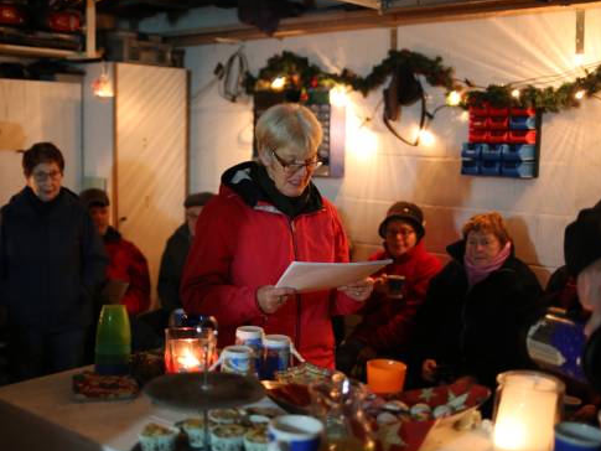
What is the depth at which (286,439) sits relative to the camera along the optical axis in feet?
4.34

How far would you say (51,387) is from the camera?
195 centimetres

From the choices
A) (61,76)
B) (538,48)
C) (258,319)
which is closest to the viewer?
(258,319)

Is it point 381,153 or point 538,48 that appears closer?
point 538,48

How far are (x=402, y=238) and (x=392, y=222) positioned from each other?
0.09m

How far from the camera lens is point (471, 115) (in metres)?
3.94

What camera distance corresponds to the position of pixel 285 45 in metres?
4.87

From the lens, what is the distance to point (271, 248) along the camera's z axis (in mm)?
2189

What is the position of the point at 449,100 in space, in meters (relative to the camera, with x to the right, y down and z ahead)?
(0.77, -0.64, 4.01)

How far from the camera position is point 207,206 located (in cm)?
222

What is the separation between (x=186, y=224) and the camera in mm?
4264

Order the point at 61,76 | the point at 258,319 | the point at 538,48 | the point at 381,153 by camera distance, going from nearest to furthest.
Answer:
the point at 258,319 → the point at 538,48 → the point at 381,153 → the point at 61,76

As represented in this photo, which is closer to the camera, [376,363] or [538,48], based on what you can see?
[376,363]

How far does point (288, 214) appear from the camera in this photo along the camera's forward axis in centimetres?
221

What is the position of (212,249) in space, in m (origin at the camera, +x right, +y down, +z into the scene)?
(-0.25, 0.07, 2.16)

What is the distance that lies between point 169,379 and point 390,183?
3.06m

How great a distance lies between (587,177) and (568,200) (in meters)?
0.14

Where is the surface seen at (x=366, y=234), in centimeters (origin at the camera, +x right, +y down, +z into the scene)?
(38, 5, 451)

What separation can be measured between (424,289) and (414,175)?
719 millimetres

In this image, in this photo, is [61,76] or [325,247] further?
[61,76]

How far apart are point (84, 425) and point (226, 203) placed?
0.77 m

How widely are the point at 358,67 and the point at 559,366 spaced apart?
3159 millimetres

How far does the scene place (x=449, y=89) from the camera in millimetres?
4055
